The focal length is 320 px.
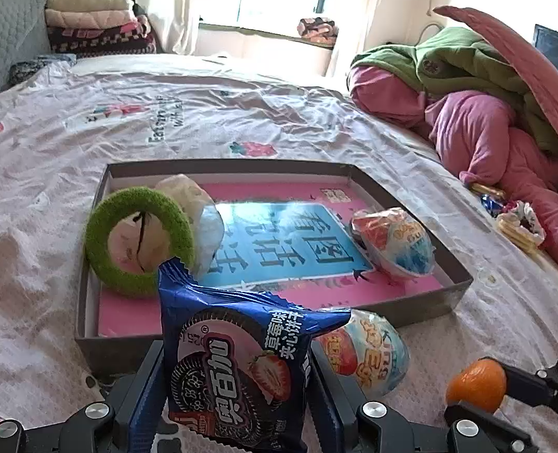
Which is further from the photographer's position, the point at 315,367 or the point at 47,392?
the point at 47,392

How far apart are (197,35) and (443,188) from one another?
247.9cm

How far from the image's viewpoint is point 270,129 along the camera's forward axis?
1.854ft

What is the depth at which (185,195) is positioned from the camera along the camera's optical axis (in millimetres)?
231

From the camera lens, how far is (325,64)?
2895 millimetres

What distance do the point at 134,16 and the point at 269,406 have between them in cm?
210.6

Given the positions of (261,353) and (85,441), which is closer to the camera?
(85,441)

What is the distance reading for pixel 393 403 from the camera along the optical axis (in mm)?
170

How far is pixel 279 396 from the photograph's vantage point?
0.298 feet

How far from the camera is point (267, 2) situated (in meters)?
2.900

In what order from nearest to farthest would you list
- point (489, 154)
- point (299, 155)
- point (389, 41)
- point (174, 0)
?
point (299, 155)
point (489, 154)
point (174, 0)
point (389, 41)

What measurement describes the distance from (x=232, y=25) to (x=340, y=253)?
2899 mm

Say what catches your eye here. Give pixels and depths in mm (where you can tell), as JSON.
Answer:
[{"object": "blue cookie packet", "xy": [239, 367], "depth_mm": 91}, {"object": "grey tray", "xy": [120, 341], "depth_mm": 138}, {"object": "green ring", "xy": [135, 241]}, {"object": "wrapped ball", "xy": [396, 241], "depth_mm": 247}]

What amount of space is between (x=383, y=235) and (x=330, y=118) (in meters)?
0.506

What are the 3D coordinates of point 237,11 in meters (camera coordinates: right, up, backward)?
(-0.356, 2.325, -2.856)

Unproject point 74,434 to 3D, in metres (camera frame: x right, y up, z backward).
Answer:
(-0.049, -0.050, -0.054)

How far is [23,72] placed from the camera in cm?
81.1

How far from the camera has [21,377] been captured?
0.399 feet
